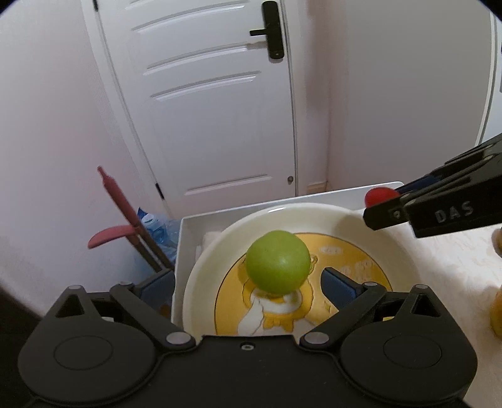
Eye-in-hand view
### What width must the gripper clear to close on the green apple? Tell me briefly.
The green apple is approximately 5.2 centimetres in width.

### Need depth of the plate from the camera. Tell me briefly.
The camera is separated from the plate by 20.1 centimetres.

